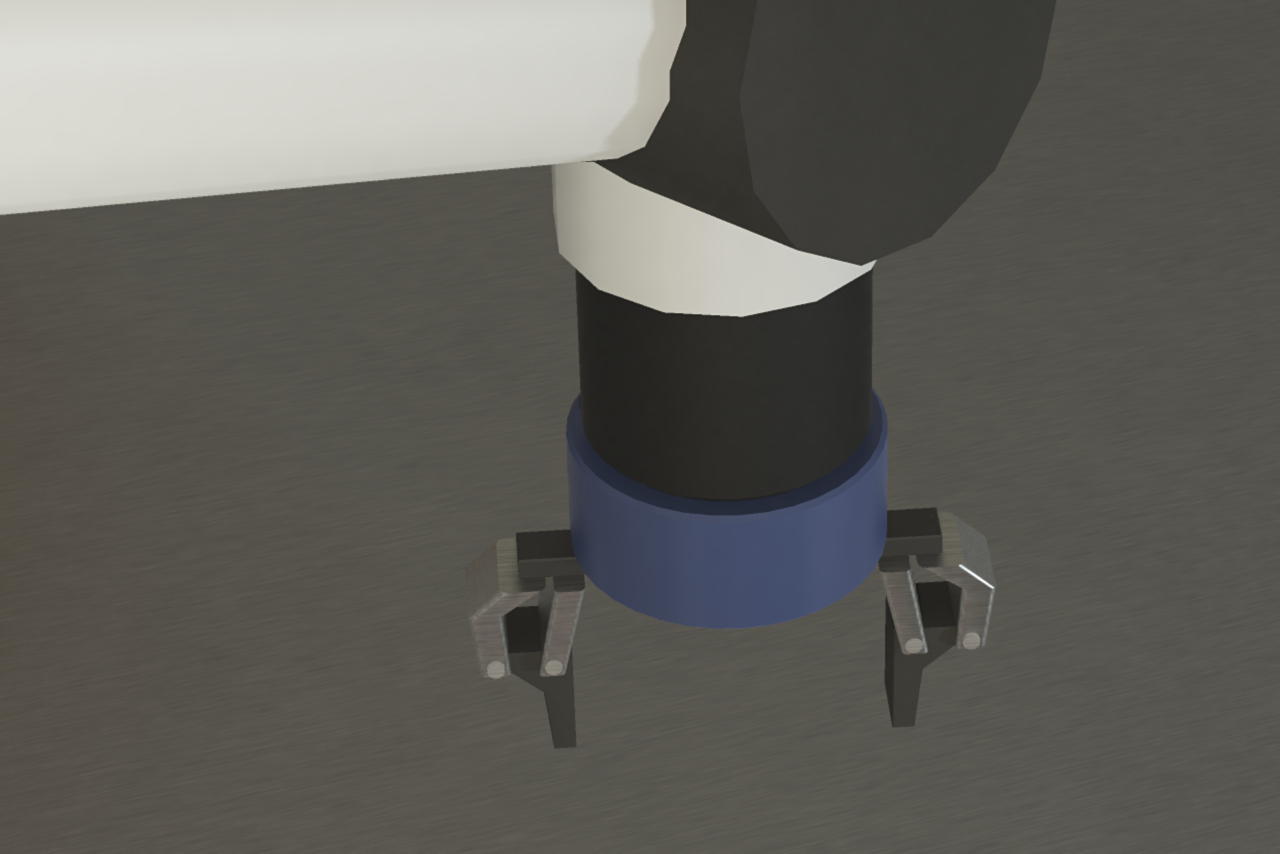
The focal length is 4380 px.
I need to know which is nearer the camera, the surface at 957,453 or the surface at 178,844.
The surface at 178,844.
depth from camera for the surface at 1057,474
(Unit: m)
2.11 m.
Can you tell how far the surface at 260,383 is from the camera, in m?
2.19 m.
The surface at 607,435 is how far from the camera, in m?
1.08 m.
Give me the range from the camera to the surface at 269,243. (Unit: m)
2.34 m.
